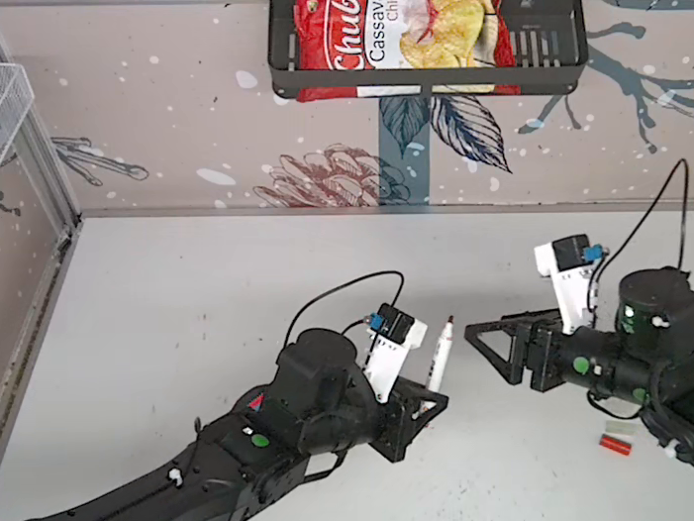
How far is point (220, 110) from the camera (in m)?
1.132
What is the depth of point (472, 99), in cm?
113.7
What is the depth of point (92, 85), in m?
1.092
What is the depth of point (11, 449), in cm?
97.2
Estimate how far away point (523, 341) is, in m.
0.678
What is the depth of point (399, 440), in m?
0.703
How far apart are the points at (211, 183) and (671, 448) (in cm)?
88.9
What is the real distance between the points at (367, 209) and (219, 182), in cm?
26.1
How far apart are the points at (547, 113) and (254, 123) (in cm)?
46.6
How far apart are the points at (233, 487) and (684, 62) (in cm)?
90.2
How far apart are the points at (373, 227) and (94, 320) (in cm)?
48.3
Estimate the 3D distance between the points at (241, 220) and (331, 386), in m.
0.671
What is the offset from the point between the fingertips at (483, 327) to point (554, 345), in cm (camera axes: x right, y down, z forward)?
5.3, 1.0, -9.2
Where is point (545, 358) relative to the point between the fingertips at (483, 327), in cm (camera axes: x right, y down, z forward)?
4.1, 2.0, -10.3
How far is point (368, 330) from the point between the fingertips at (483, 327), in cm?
13.2
